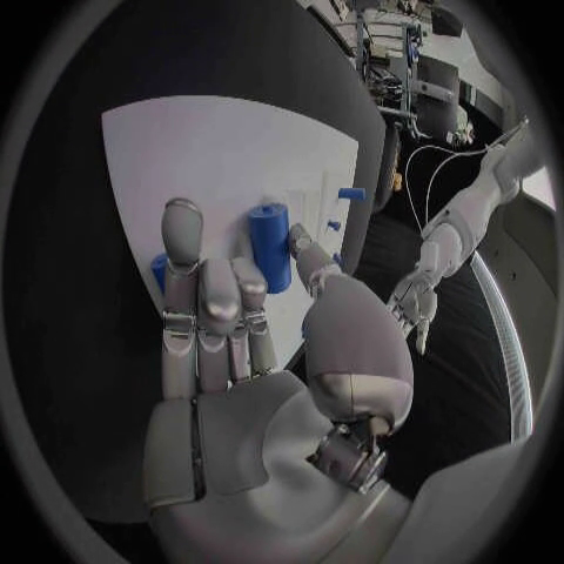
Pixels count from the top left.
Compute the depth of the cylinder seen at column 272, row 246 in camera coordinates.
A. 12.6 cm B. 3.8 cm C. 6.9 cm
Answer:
A
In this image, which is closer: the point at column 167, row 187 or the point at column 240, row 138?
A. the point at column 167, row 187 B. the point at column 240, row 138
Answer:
A
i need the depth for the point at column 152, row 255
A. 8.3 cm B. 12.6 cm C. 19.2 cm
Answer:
A
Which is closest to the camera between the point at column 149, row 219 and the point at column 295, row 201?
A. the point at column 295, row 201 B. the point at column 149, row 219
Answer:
B
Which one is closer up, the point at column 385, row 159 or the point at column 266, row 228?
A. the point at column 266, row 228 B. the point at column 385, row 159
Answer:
A
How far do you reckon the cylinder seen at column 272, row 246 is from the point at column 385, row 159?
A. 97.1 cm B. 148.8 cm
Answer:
B
